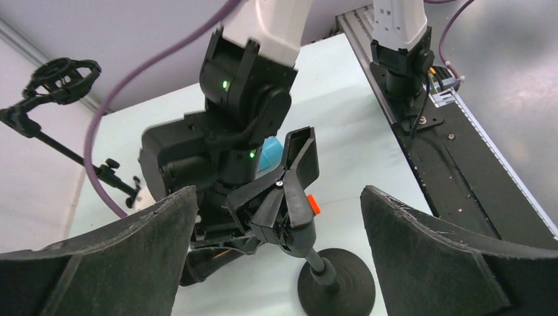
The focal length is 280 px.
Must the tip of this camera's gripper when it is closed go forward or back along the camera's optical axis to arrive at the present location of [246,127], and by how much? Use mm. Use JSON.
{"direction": "forward", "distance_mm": 109}

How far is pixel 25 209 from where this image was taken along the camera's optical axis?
566 mm

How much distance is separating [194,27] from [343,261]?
631mm

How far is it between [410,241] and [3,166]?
2.455ft

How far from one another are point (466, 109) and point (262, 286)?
459 mm

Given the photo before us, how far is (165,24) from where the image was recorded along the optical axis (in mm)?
679

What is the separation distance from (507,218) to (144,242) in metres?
0.469

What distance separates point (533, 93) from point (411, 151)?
22.9 cm

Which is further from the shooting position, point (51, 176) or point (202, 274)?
point (51, 176)

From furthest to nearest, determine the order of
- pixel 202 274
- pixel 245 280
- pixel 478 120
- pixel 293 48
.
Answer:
pixel 478 120
pixel 245 280
pixel 202 274
pixel 293 48

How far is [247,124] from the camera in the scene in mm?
257

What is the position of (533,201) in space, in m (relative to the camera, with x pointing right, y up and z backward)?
(0.356, -0.060, -0.394)

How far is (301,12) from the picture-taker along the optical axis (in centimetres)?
24.3

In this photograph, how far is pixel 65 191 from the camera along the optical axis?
663 millimetres

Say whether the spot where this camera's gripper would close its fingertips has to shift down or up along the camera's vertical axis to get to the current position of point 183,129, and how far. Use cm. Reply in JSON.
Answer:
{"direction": "up", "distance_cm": 4.5}

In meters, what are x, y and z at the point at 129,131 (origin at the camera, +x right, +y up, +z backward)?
(-0.392, 0.070, -0.729)

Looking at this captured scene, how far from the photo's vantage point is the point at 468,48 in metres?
0.565

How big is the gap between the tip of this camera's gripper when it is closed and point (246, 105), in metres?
0.121

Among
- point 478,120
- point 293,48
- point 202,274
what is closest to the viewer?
point 293,48

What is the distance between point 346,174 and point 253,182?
35.5 centimetres

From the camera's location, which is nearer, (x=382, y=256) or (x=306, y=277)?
(x=382, y=256)

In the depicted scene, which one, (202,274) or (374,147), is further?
(374,147)

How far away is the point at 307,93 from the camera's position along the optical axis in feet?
2.044

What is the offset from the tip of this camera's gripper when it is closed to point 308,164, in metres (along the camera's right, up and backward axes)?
(0.020, 0.015, -0.036)

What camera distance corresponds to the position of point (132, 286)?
86 mm

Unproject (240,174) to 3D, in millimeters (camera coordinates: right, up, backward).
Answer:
(-42, -16, -295)

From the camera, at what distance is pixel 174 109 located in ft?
2.381
